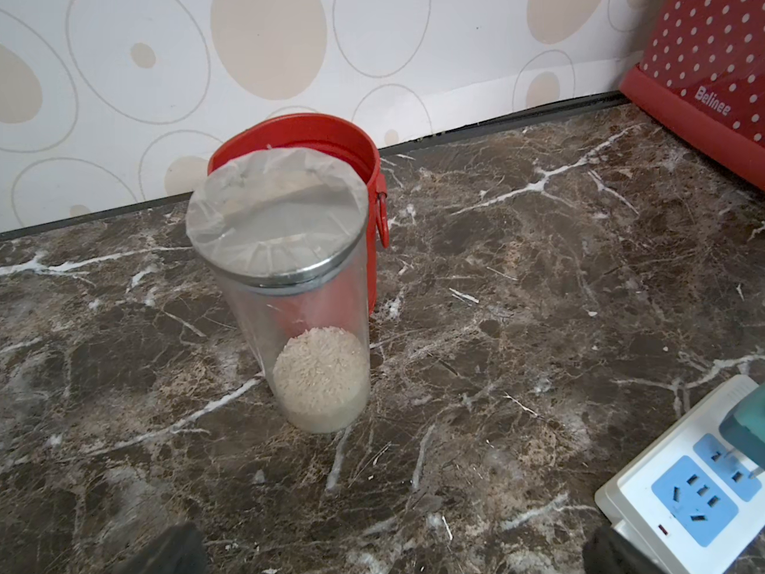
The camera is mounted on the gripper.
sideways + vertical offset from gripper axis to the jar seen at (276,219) left by 4.3 cm / up by 5.5 cm
